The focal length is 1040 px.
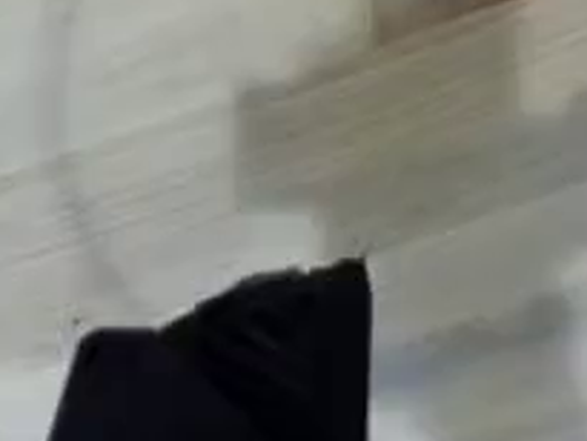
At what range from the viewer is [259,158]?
484 mm

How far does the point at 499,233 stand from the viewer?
0.486 metres

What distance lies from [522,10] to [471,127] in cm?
5.8

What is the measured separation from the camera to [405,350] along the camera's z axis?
499mm

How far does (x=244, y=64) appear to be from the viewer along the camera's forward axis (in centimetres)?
47.6

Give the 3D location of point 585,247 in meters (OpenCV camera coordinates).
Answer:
(0.139, 0.013, 0.486)

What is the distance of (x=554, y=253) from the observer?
487 millimetres

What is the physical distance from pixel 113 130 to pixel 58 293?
0.082 meters

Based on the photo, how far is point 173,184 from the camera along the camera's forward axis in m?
0.488

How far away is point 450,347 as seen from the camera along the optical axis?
498 mm

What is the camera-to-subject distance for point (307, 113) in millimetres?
479

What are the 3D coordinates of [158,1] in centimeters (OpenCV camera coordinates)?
(-6.0, -9.8, 47.3)

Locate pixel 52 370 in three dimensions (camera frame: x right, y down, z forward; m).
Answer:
(-0.113, 0.071, 0.507)

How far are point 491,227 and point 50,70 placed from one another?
215mm

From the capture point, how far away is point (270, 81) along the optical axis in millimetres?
477
